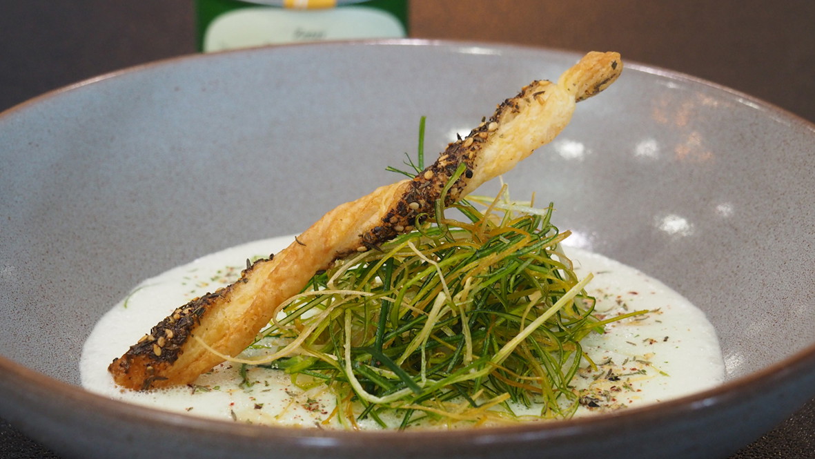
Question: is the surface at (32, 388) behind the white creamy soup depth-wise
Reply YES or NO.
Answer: NO.

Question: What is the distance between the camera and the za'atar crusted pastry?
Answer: The za'atar crusted pastry sits about 0.310 m away.

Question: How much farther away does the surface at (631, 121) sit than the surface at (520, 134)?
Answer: 0.109 m, approximately.

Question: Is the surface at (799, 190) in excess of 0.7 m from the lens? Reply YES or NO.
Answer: NO.

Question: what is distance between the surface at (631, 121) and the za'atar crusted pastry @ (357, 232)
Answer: Roughly 0.139 m.

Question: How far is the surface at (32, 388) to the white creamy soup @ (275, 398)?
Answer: That's roughly 0.069 m.

